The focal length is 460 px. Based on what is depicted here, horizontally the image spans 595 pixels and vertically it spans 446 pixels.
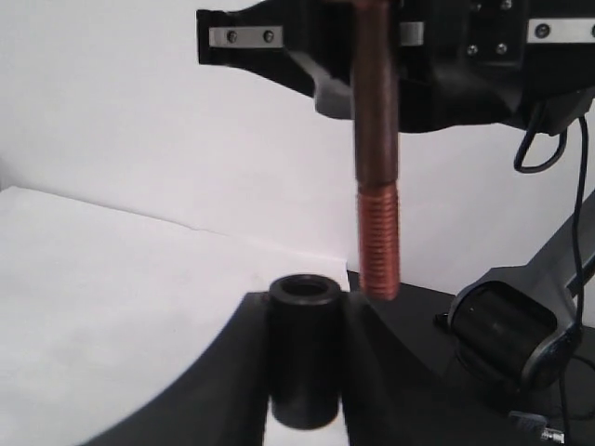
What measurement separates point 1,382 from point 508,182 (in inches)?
26.48

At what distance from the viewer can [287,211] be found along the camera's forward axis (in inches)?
29.05

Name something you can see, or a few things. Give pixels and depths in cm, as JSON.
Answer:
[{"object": "bolt", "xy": [376, 166], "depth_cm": 10.4}, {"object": "upright sleeve", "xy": [303, 372], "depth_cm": 10.5}]

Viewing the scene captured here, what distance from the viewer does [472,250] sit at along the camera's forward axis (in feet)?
2.415

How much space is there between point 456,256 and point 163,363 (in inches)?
18.96

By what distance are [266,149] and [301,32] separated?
607mm

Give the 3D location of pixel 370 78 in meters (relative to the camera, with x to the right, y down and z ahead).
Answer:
(0.016, -0.027, 0.101)

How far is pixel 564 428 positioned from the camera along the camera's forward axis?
472 millimetres

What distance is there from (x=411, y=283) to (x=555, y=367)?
0.353 m

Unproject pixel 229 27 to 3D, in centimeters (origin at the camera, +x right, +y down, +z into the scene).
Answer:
(-2.6, -6.6, 17.4)

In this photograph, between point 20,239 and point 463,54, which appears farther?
point 20,239

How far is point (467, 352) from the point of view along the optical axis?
45.4cm

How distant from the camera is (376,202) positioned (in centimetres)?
10.6

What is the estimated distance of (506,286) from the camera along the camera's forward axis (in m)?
0.445

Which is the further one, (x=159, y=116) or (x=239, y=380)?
(x=159, y=116)

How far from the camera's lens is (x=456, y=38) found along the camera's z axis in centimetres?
12.9

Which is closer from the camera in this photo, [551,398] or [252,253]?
[551,398]

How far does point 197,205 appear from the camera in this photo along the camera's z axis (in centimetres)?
74.8
